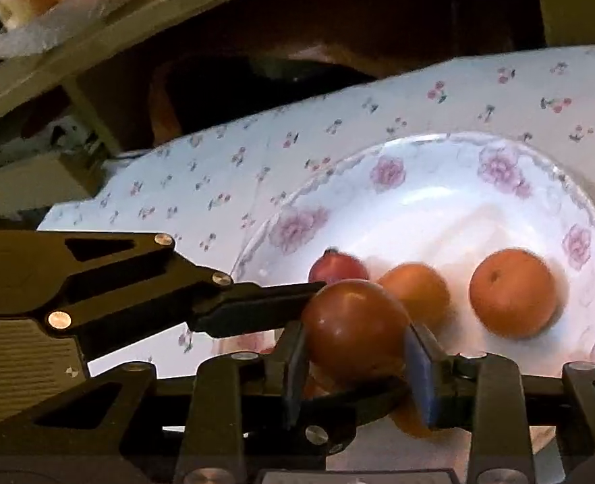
The straight-line distance between the red fruit at pixel <353, 328> and the plate at pixel <490, 154> is 13.3 cm.
From the lens, the red fruit at pixel <353, 328> is about 13.6 cm away.
Point <8, 392> lies at a distance from point <519, 163> of about 21.5 cm.
